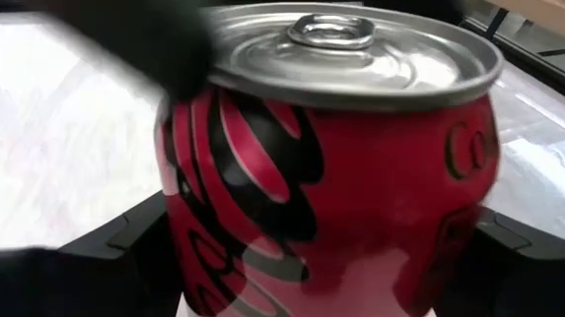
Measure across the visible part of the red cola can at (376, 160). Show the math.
Physical span ≈ 6.6 cm
Endpoints: (159, 160), (497, 160)
Apparent span = 497 - 159 = 338 px
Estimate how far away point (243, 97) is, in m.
0.052
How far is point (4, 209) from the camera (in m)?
0.211
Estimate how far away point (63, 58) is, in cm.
35.4
